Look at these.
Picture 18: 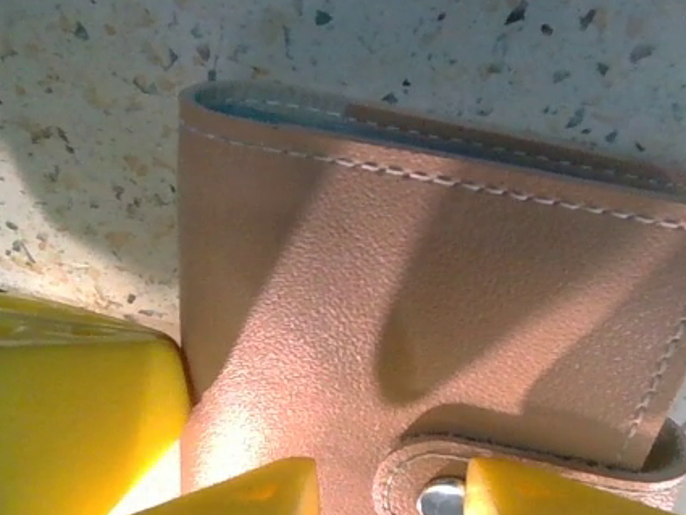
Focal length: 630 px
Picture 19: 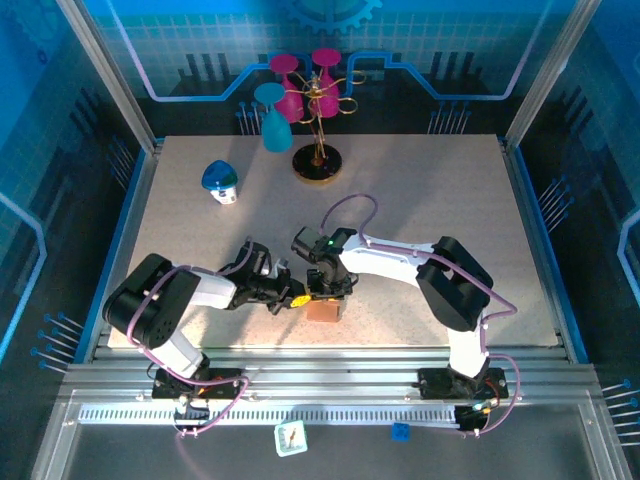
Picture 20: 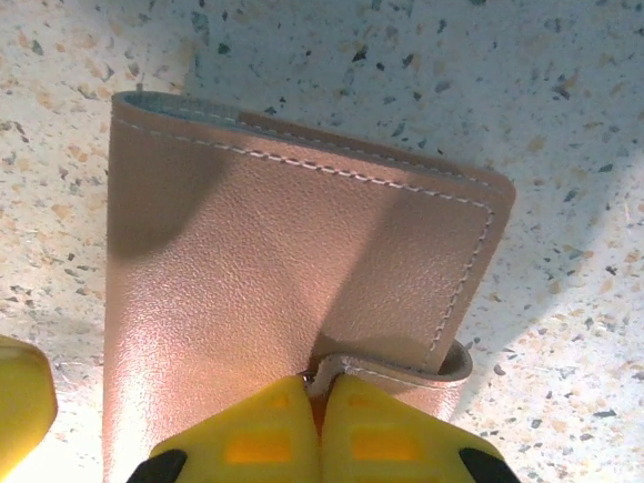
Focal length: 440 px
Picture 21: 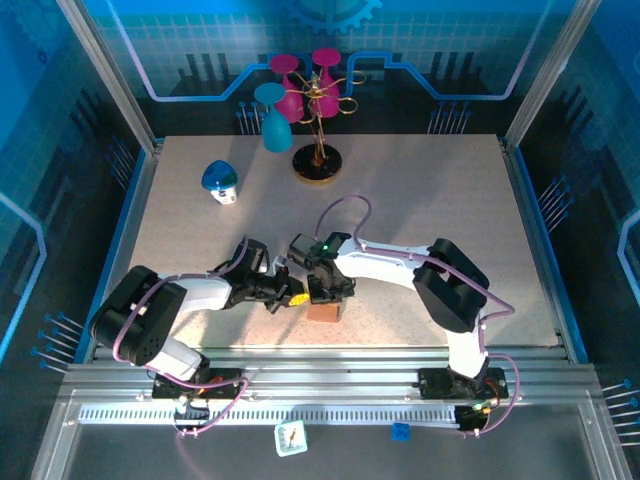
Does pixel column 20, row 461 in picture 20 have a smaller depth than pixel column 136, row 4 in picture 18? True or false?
true
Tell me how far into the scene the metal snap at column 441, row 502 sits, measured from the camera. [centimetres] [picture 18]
roughly 9.6 centimetres
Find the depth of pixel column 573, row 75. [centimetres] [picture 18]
roughly 8.3 centimetres
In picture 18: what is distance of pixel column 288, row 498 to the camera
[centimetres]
roughly 7.7 centimetres
